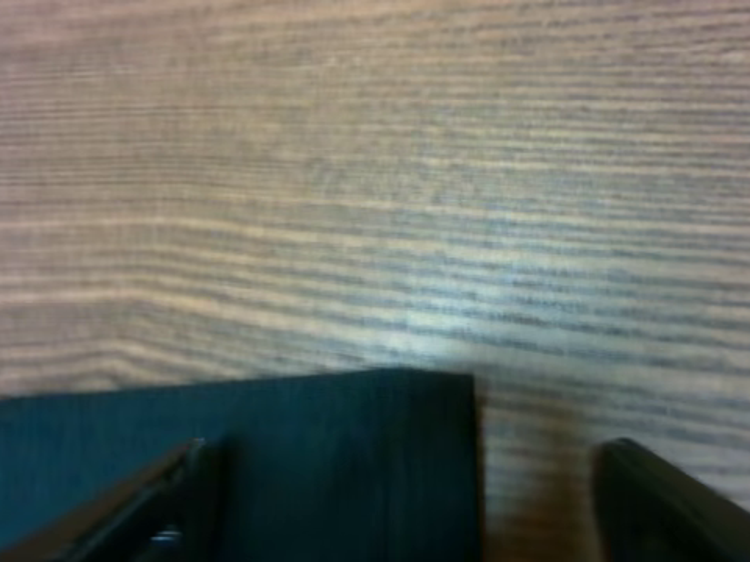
1. What's the offset between my fingertips and the black fabric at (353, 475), per axis of my own frame? Roughly is fine. Use a full sentence.
To touch the black fabric, the robot must shift its gripper 0.01 m to the left, 0.01 m down and 0.00 m forward.
